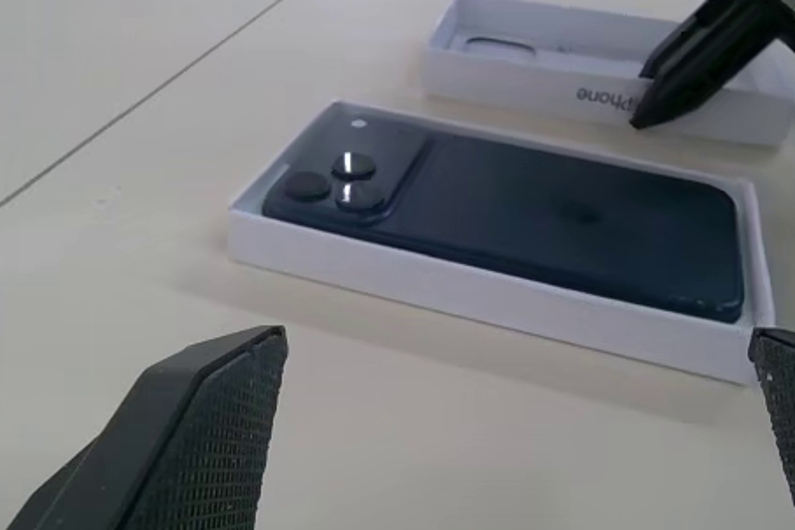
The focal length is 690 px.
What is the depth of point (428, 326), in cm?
22.5
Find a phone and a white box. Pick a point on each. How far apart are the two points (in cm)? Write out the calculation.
Phone: pixel (373, 170), depth ≈ 25.0 cm
White box: pixel (699, 345), depth ≈ 21.0 cm
Offset across the image ≈ 12.0 cm
Depth offset = 25.0 - 21.0 = 4.0 cm
Straight-line distance = √(offset across the image² + depth offset²) = √(12.0² + 4.0²) = 12.6 cm
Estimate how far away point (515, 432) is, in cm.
19.3
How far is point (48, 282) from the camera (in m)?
0.223
